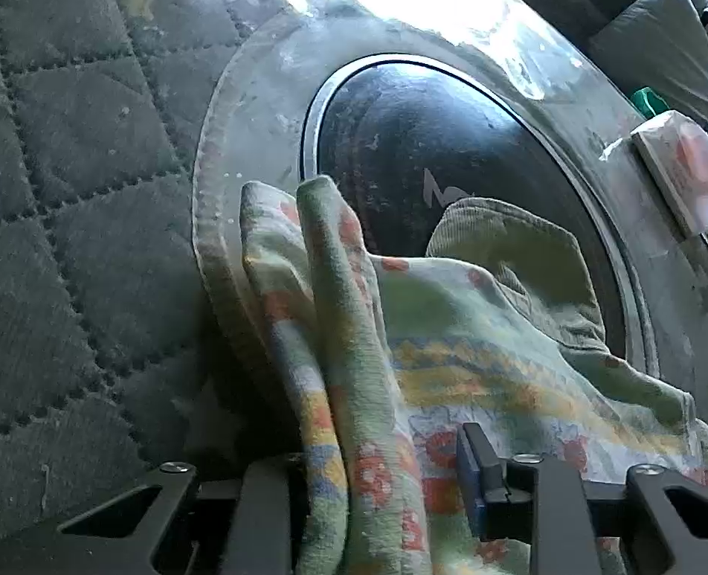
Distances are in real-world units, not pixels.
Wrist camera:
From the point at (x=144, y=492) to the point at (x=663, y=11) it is 210.7 cm.
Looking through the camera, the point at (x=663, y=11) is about 155.9 cm away.
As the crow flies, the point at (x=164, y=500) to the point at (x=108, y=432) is 5.9 cm.
